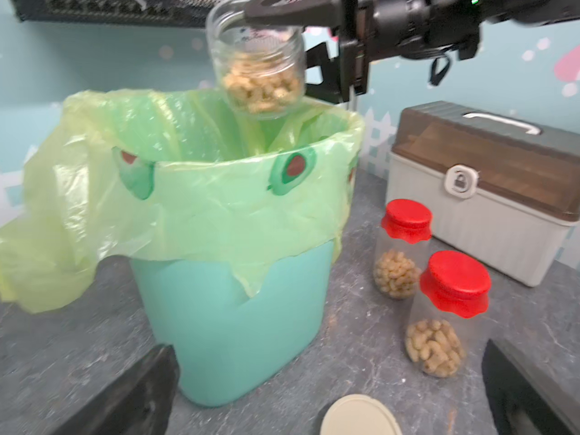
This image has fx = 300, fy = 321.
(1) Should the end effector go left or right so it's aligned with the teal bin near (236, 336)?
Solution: left
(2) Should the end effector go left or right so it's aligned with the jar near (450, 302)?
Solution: right
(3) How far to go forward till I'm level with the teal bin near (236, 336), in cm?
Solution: 12.2 centimeters
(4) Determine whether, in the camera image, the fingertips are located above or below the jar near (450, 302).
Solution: below
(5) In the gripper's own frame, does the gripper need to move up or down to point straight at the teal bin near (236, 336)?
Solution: down
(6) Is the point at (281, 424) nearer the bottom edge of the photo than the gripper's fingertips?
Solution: yes
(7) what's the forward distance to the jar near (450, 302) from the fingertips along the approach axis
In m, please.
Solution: 0.168 meters
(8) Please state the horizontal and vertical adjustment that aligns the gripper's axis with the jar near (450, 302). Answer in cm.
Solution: 12.8 centimeters right, 14.8 centimeters down
